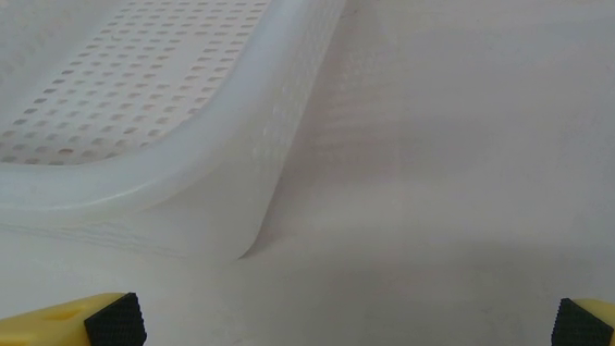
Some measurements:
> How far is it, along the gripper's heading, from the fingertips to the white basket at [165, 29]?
245 mm
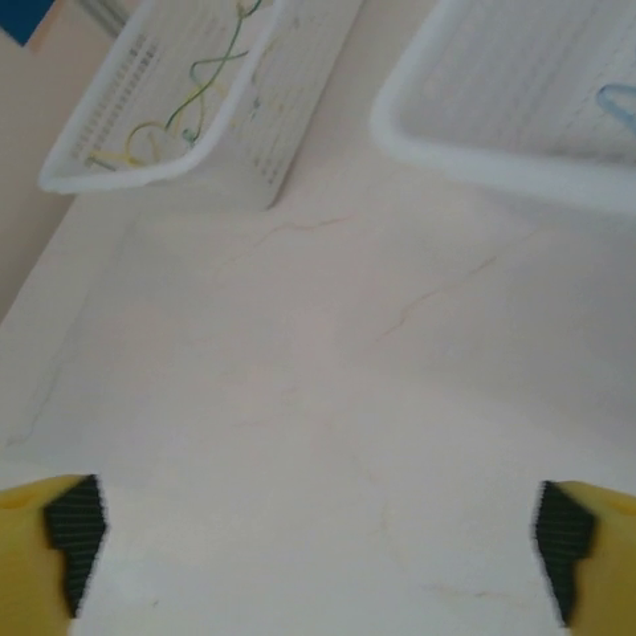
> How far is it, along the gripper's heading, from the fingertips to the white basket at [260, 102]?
356 mm
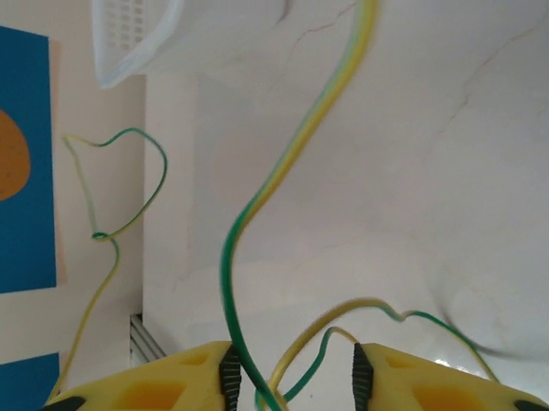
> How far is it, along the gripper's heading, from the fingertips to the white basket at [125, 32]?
396 mm
